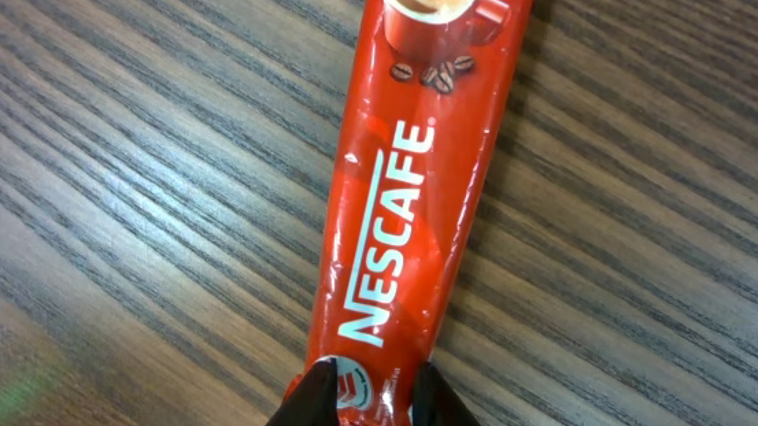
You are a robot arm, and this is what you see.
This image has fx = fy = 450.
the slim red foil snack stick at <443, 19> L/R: right
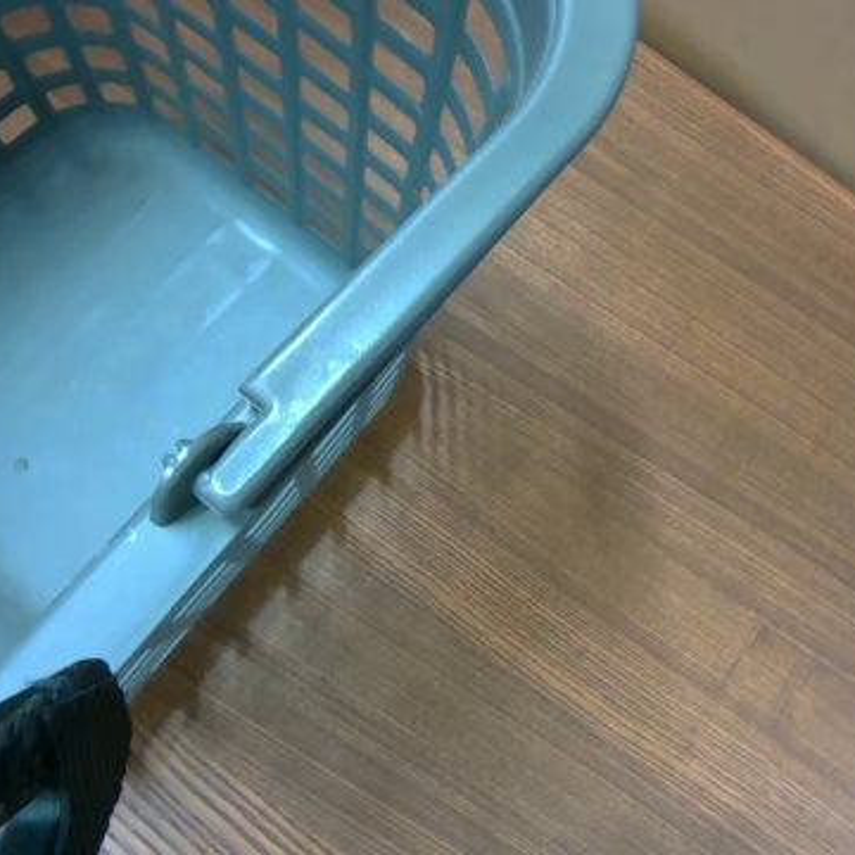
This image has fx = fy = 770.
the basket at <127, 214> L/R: left
